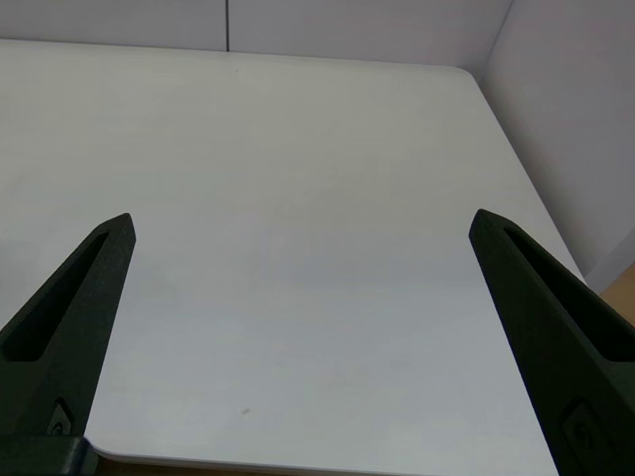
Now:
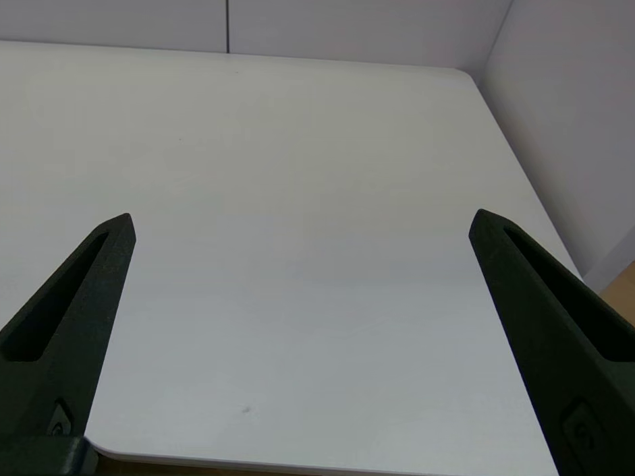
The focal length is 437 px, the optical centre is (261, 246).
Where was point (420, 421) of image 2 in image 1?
[420, 423]
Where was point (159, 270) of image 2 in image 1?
[159, 270]
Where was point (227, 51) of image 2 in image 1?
[227, 49]
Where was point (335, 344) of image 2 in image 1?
[335, 345]
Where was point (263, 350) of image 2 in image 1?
[263, 351]
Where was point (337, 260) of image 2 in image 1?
[338, 260]
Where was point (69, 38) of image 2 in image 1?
[68, 36]
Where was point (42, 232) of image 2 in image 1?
[41, 231]
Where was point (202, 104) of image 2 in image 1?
[201, 103]
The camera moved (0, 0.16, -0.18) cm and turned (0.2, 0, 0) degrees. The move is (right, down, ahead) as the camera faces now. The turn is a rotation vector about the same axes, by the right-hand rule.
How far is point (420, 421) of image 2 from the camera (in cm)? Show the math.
In image 1: (420, 423)
Lens distortion: small
Corrected for the turn = (420, 423) rotated by (-0.2, 0, 0) degrees = (420, 425)
Shift in y = 425 − 421 = 4 px, too small to triangulate
Depth by eye ≈ 27.7 cm
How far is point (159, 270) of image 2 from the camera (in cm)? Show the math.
In image 1: (159, 270)
Lens distortion: small
Corrected for the turn = (159, 270) rotated by (-0.2, 0, 0) degrees = (159, 272)
Shift in y = 272 − 270 = 2 px, too small to triangulate
Depth by eye ≈ 35.9 cm
